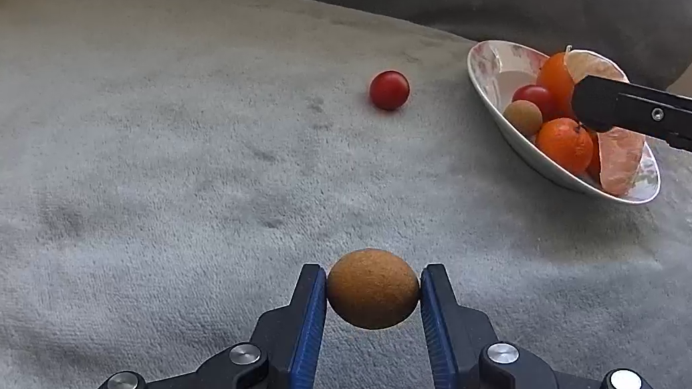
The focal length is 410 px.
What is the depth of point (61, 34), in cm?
20.9
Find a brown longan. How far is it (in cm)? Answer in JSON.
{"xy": [374, 289], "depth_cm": 11.2}
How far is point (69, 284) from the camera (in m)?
0.12
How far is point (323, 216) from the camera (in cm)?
18.6
